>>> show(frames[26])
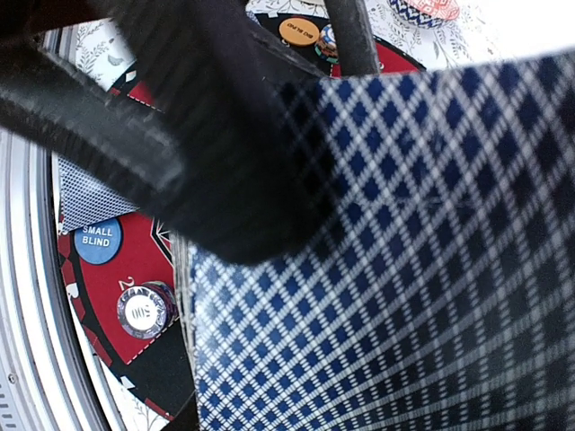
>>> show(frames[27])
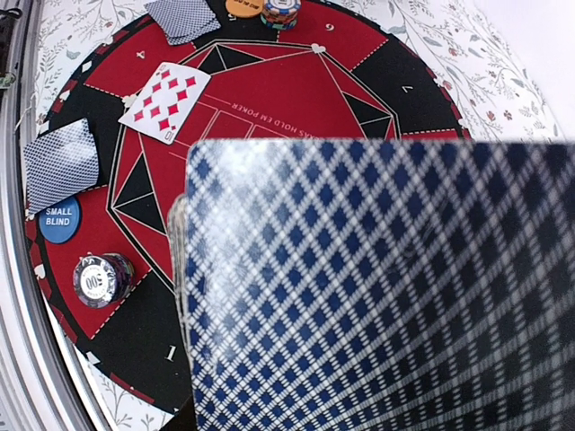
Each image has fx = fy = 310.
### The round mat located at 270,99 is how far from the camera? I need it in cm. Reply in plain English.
That's 28.2cm.

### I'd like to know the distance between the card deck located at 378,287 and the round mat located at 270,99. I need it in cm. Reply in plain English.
Around 27.1cm, point to point.

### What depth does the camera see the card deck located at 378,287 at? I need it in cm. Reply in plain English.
Its depth is about 4.2cm.

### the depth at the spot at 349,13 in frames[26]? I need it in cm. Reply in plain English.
Around 6.2cm.

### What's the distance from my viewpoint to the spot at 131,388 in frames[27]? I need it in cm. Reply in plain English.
20.7cm, roughly.

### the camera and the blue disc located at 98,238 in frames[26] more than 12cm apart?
Yep

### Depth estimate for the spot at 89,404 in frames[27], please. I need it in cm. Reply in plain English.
Around 21.2cm.

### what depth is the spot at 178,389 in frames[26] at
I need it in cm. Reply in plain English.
Looks like 21.5cm.

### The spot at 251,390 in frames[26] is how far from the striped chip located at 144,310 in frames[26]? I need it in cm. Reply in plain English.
roughly 18.4cm

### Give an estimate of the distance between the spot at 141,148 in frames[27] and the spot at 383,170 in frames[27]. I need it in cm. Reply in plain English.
Roughly 26.7cm.

